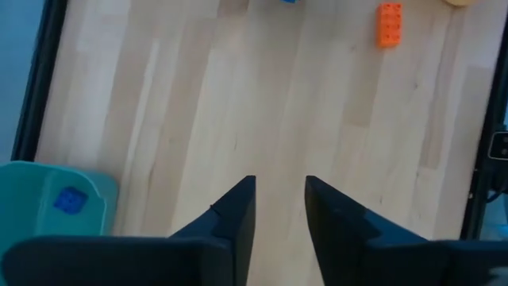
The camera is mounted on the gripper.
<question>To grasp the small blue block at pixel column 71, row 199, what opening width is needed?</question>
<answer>around 3.8cm</answer>
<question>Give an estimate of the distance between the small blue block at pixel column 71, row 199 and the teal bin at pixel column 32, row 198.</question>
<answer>around 5.9cm</answer>
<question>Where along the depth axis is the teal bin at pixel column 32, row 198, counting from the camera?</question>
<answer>around 38.8cm</answer>
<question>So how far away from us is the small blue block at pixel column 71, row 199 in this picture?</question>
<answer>around 38.7cm</answer>
